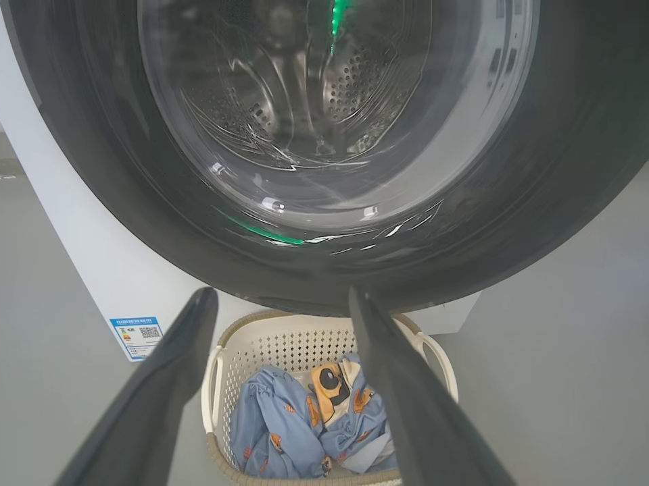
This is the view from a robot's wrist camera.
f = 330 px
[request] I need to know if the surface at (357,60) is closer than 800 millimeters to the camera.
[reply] Yep
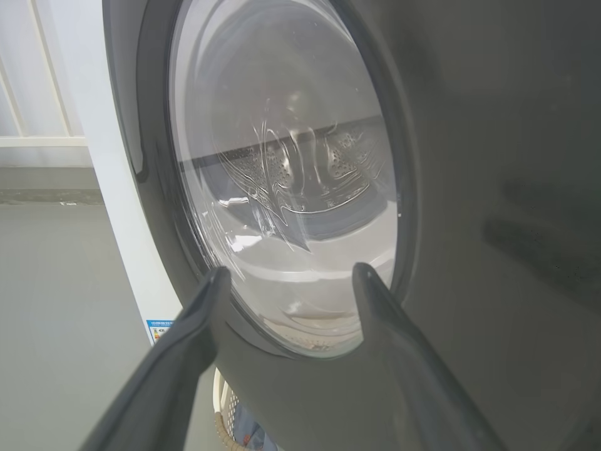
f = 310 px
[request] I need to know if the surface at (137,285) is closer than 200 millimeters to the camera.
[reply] Nope
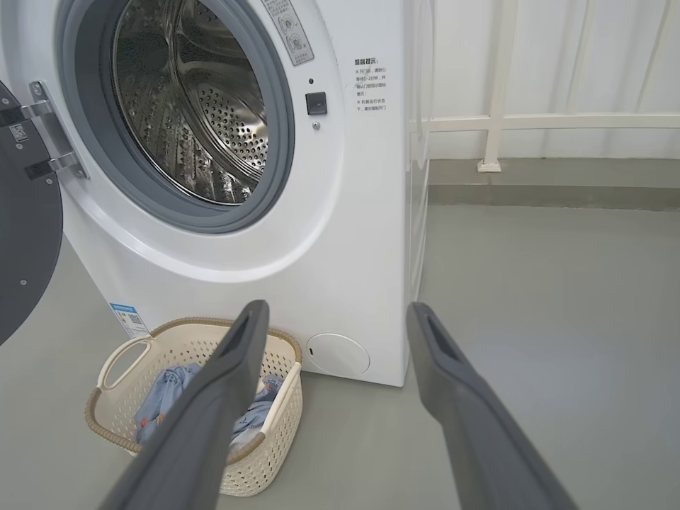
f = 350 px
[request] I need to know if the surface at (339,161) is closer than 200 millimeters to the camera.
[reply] Nope
